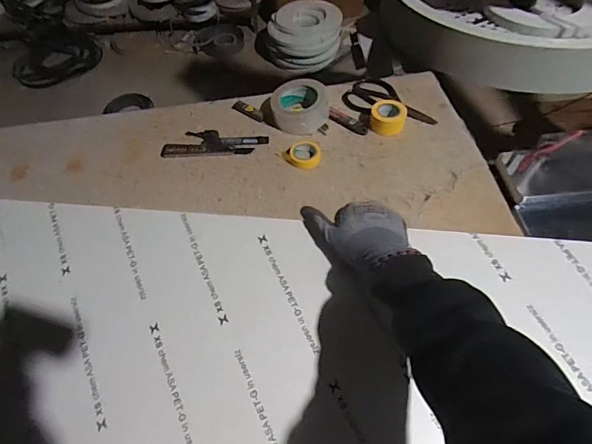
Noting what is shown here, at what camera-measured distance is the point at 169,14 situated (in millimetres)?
2490

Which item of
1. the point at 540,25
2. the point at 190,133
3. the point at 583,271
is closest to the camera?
the point at 583,271

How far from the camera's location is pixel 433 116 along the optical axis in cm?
82.1

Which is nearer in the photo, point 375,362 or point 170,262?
point 375,362

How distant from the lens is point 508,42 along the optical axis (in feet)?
3.172

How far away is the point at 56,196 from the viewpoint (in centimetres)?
71.2

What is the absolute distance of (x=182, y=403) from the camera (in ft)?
1.528

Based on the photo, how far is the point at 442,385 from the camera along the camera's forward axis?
1.097ft

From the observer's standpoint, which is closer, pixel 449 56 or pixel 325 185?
pixel 325 185

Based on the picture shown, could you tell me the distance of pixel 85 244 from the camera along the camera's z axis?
21.60 inches

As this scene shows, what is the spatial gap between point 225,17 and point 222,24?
1.70 inches

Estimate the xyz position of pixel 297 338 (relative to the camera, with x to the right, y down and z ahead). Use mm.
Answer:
(0, 146, 503)

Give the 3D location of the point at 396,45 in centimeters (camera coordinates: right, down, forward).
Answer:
(25.5, -45.3, 105.6)

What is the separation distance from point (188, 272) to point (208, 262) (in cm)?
3.1

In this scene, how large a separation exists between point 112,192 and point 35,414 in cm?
39.7

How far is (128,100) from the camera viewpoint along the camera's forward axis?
2.082 meters

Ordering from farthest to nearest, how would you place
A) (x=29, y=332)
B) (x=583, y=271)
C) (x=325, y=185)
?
(x=325, y=185), (x=583, y=271), (x=29, y=332)

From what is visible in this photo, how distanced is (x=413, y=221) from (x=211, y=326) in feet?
1.201

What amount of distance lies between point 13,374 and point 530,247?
0.689 metres

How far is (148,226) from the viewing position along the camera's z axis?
1.837 ft

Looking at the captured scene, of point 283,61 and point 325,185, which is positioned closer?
point 325,185

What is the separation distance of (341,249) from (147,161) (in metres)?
0.463

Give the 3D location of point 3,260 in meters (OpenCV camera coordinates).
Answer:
(-0.418, 0.055, 0.533)
